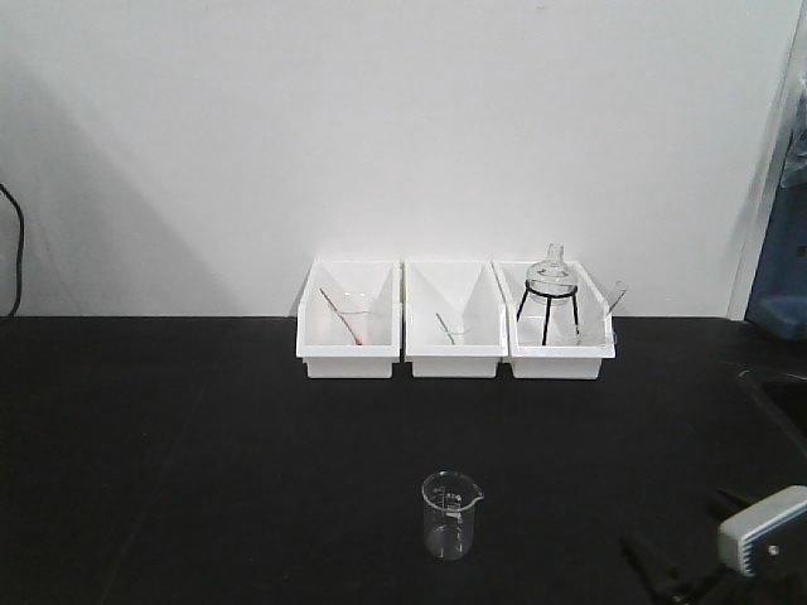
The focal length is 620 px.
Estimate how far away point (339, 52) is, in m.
0.968
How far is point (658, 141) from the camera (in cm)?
103.4
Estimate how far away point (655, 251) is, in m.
1.110
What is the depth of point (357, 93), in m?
0.990
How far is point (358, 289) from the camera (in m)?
1.116
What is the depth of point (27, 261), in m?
1.090
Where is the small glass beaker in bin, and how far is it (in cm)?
(352, 304), 111.7 cm
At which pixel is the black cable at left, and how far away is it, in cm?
(20, 236), 107.6 cm
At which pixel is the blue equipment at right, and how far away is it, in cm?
(778, 305), 109.0 cm
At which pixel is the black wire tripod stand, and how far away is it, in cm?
(568, 294), 104.7 cm
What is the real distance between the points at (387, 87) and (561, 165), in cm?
31.6
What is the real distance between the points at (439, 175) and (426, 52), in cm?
19.5
